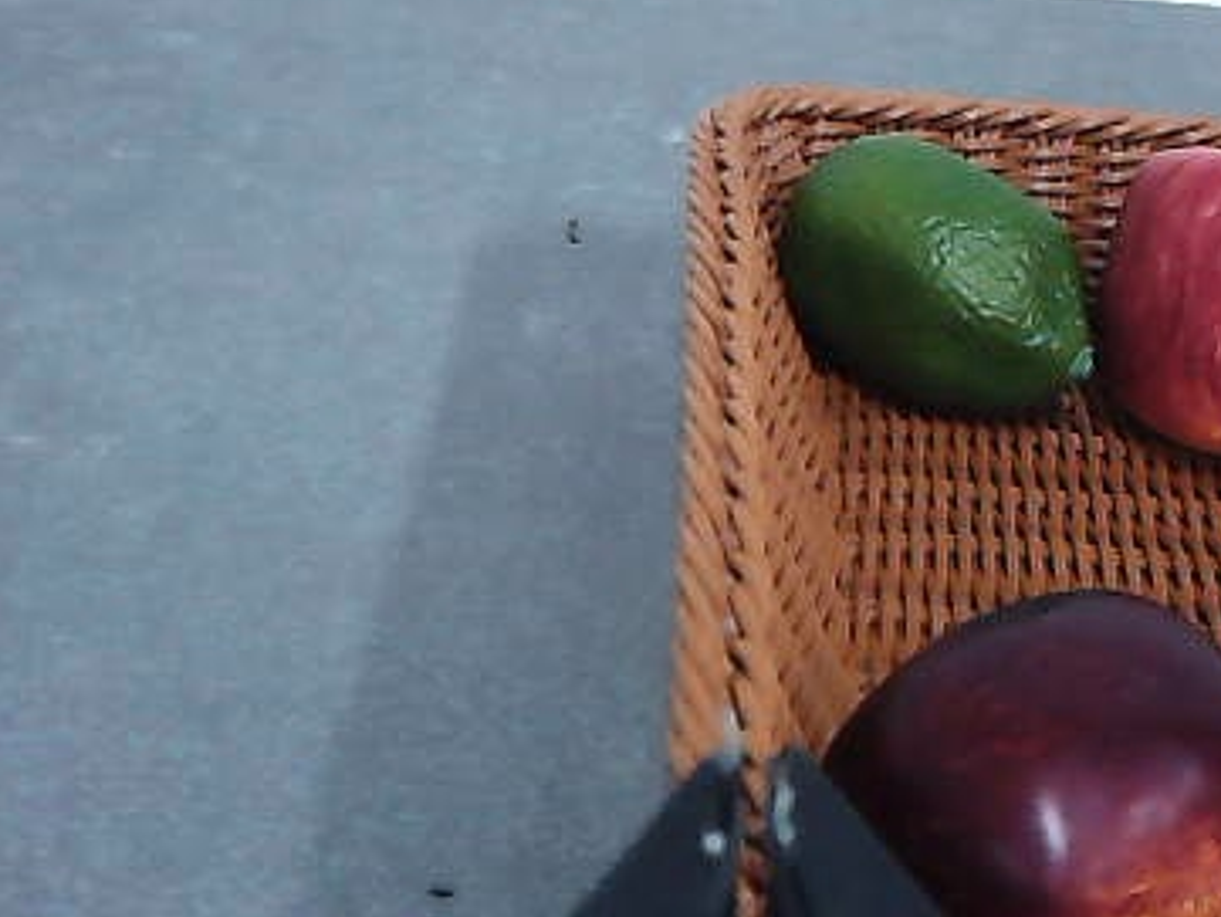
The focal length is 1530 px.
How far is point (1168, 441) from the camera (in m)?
0.375
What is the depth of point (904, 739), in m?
0.212
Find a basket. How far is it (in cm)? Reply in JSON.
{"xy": [847, 526], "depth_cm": 33.5}
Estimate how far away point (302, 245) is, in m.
0.444
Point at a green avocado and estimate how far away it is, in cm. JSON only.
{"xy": [931, 279], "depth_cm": 34.8}
